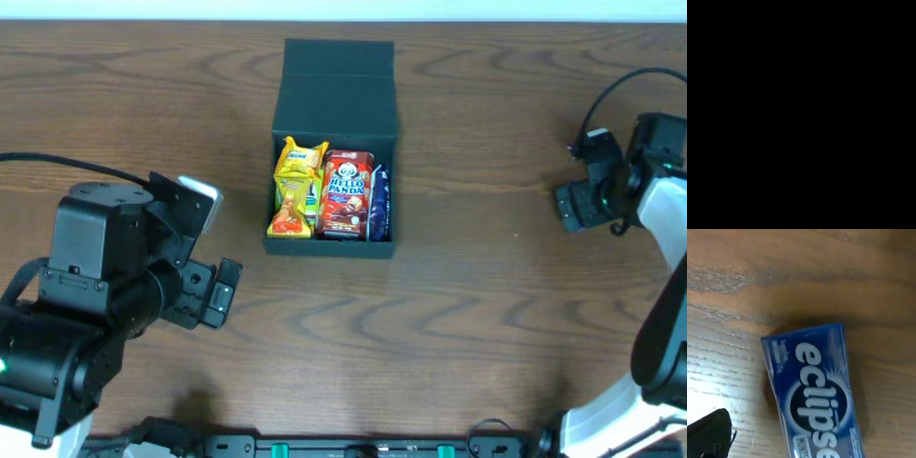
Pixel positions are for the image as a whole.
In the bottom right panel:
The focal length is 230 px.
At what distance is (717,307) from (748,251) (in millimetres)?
33

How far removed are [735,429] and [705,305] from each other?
6.8 centimetres

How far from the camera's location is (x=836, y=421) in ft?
0.349

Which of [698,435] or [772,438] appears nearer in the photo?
[698,435]

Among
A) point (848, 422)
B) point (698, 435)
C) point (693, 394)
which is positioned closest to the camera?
point (698, 435)

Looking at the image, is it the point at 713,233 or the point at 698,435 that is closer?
the point at 698,435

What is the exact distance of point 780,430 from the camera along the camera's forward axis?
5.09 inches

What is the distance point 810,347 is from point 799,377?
1.5 centimetres

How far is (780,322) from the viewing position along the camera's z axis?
0.404 feet

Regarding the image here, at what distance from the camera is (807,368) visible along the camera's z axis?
0.105 meters

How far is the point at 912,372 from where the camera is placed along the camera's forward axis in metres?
0.127

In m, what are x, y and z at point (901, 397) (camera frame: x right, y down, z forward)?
(0.060, 0.033, 0.128)

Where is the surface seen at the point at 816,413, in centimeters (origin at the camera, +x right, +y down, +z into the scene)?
(0.7, 3.3, 10.6)

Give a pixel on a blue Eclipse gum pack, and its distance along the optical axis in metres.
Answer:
(816, 401), 0.106 metres

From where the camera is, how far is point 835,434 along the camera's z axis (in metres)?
0.107

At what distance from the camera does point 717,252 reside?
0.119m

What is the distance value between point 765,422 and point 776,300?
0.220 ft

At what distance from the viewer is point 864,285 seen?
12.1 centimetres
